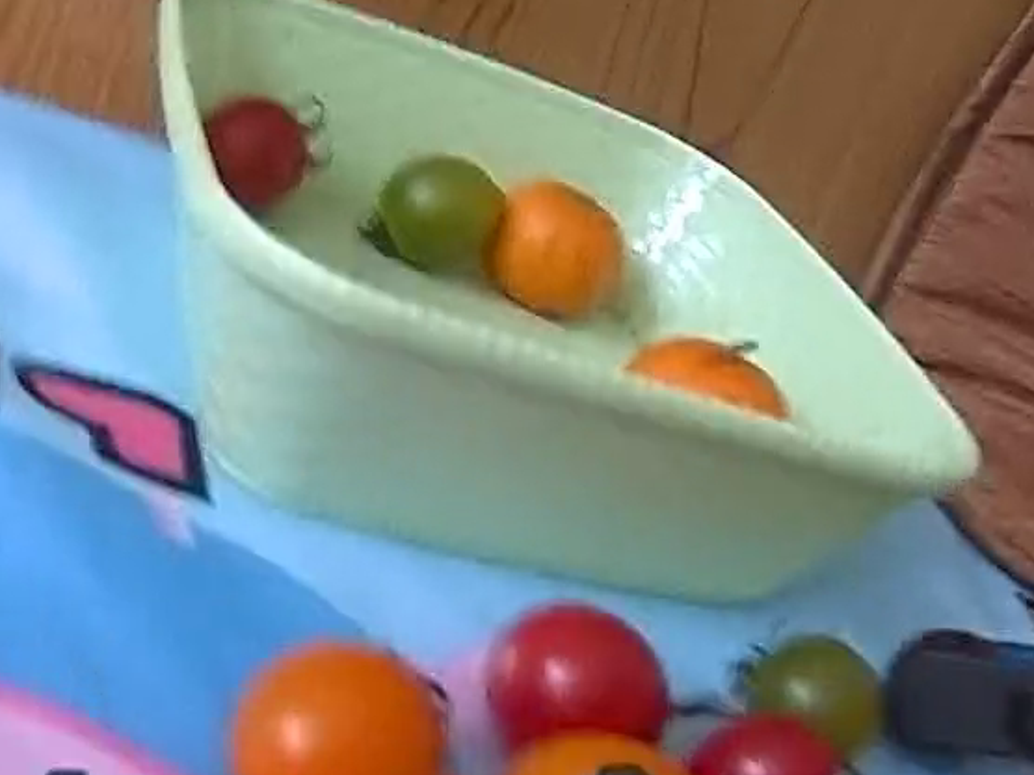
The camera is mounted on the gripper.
Scanning the photo from top to bottom, which of the green tomato at pixel (436, 210) or the red cherry tomato at pixel (570, 664) would you reach first? The green tomato.
Picture a shutter sliding up over the image from the bottom. Which gets covered first: the red cherry tomato at pixel (570, 664) or the green tomato at pixel (436, 210)? The red cherry tomato.
